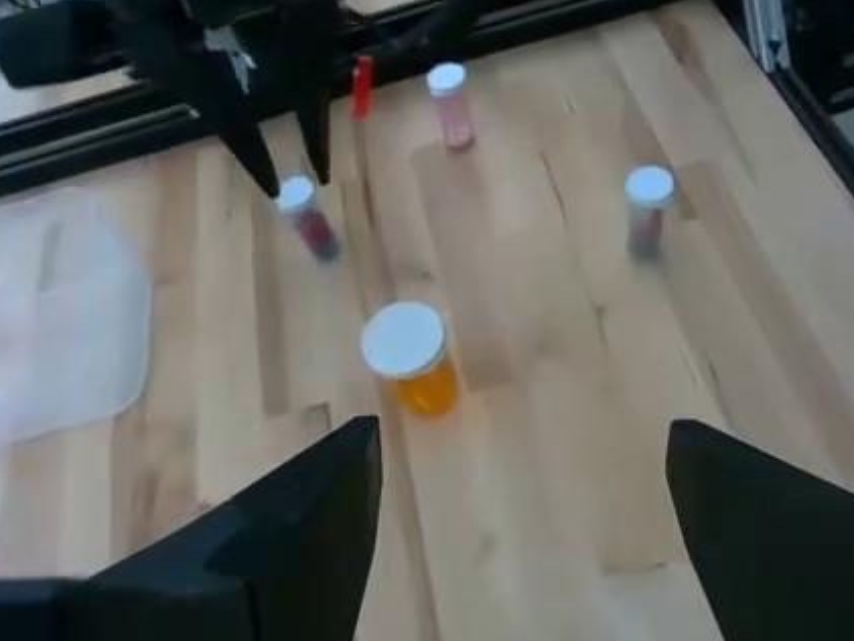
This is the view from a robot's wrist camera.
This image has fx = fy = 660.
If a horizontal line swept up the image from its bottom edge, which would it touch first, the small medicine bottle at <406, 355> or the tiny medicine bottle at <297, 199>? the small medicine bottle
If y counts upward from the bottom of the image, does min(y of the small medicine bottle at <406, 355>, y of the tiny medicine bottle at <297, 199>) equal the y of the small medicine bottle at <406, 355>? yes
